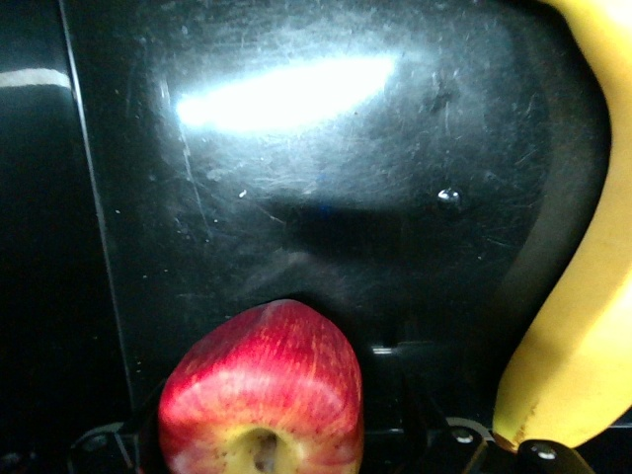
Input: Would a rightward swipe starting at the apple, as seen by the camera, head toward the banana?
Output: yes
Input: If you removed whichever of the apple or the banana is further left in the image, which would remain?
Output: the banana
